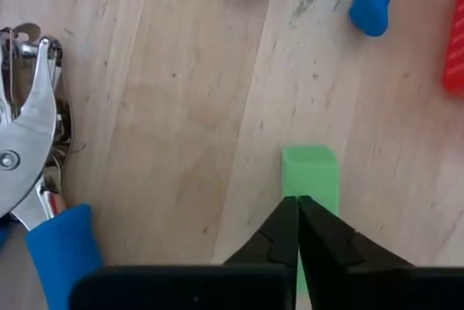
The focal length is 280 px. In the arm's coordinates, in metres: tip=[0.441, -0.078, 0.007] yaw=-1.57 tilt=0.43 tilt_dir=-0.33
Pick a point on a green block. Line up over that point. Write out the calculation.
Green block: at (310, 172)
Going straight down, the gripper lands at: (294, 205)
Error right in the picture: about 0.002 m
Error up in the picture: about 0.013 m
Picture right, in the arm's axes = (cos(yaw), sin(yaw)) = (cos(-1.57), sin(-1.57)) = (0.001, -1.000)
Picture up, in the arm's axes = (-sin(yaw), cos(yaw)) = (1.000, 0.001)
Move = error right * picture right + error up * picture up = 0.002 * (0.001, -1.000) + 0.013 * (1.000, 0.001) = (0.013, -0.002) m
Target = tip + move = (0.441, -0.078) + (0.013, -0.002) = (0.454, -0.080) m
Distance to move = sqrt(0.013^2 + (-0.002)^2) = 0.013 m
Lined up to begin with (within 0.02 m)? 0.013 < 0.02, so yes
